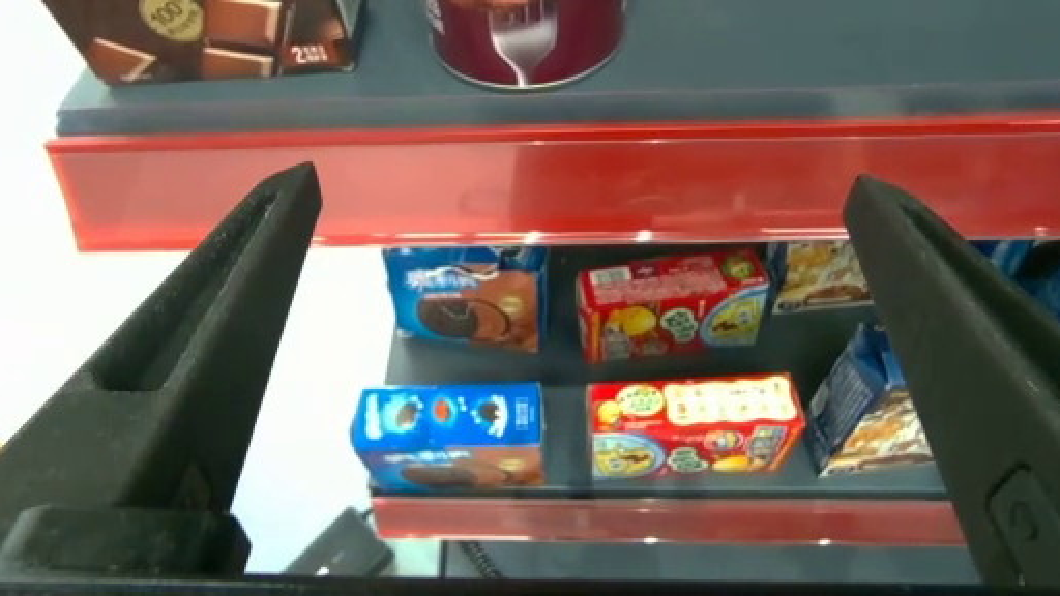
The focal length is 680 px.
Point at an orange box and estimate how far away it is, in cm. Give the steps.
Pixel: (696, 427)
Edges: (592, 432), (805, 421)
Size in pixels = √((805 − 592)² + (432 − 421)²) = 213 px
Physical size ≈ 15.0 cm
Distance = focal length × physical size / size in pixels = 680 × 15.0 / 213 = 47.9 cm
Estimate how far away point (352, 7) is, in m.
0.22
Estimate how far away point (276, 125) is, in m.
0.22
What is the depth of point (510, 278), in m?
0.55
